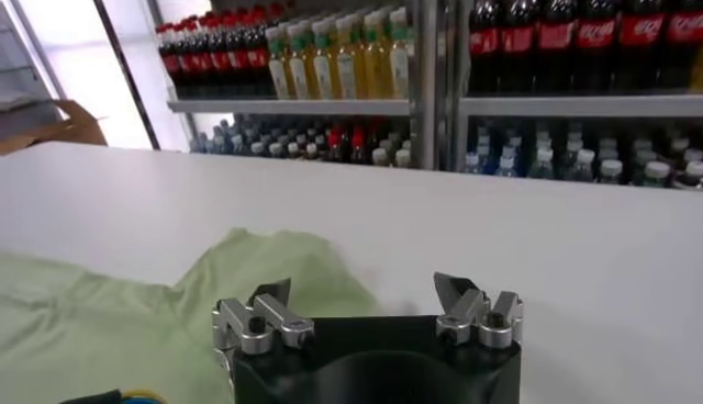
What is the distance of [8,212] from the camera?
0.452m

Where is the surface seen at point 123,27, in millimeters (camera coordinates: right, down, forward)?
(-1320, -1016, 2054)

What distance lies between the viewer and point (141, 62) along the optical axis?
2.132 m

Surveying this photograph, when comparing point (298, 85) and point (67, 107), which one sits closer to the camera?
point (298, 85)

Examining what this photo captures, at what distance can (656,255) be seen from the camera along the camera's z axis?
0.824ft

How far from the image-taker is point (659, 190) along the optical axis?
31.3 cm

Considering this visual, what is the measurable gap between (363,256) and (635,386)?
0.181 meters

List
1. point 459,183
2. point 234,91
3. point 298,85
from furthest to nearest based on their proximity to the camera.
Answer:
point 234,91, point 298,85, point 459,183

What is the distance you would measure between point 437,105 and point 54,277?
699mm

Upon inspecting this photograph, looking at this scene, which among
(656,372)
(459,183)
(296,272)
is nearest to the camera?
(656,372)

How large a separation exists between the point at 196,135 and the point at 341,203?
2076 mm

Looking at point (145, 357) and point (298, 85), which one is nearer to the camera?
point (145, 357)

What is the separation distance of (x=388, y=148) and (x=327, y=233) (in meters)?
0.750

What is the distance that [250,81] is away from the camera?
3.587 ft

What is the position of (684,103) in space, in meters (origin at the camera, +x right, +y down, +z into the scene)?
(0.612, -0.191, 0.672)

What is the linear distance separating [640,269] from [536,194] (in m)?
0.108

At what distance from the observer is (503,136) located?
1013mm

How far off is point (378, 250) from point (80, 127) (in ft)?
9.427

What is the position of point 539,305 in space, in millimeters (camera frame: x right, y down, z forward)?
(116, 62, 228)

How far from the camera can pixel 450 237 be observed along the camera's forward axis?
0.974ft

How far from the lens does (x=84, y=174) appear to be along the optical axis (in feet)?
1.748

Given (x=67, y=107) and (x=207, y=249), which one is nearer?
(x=207, y=249)

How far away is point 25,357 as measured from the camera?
0.809 ft
